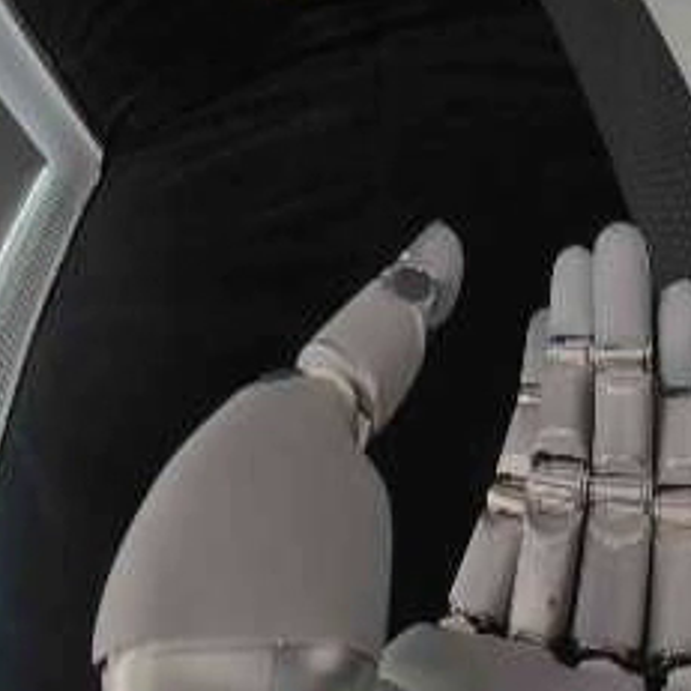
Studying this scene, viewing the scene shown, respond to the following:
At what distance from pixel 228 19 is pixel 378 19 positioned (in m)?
0.58

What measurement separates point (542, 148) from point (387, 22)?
0.69m

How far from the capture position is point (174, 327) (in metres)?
1.09

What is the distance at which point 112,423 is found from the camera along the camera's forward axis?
1.06 metres

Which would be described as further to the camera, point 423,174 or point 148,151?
point 148,151

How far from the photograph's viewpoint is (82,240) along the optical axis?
4.801 ft

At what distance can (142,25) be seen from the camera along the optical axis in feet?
4.50

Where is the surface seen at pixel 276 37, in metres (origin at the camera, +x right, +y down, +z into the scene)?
(-0.289, -0.923, 1.398)

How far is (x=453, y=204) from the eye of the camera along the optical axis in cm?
92.4

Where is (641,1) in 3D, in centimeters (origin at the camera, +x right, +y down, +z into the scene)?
(19.4, -20.4, 20.0)

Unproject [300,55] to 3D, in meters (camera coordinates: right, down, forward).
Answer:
(-0.188, -0.832, 1.357)

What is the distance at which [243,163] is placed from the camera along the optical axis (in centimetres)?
124.0

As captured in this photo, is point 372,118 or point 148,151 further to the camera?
point 148,151

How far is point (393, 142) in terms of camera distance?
105.9cm

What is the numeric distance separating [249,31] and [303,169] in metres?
0.69

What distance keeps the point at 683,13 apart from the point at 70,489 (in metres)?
1.42

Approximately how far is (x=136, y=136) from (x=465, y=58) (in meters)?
1.34

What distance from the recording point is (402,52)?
1197mm

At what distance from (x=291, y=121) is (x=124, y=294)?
2.221 ft

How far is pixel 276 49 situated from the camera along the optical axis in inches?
53.95
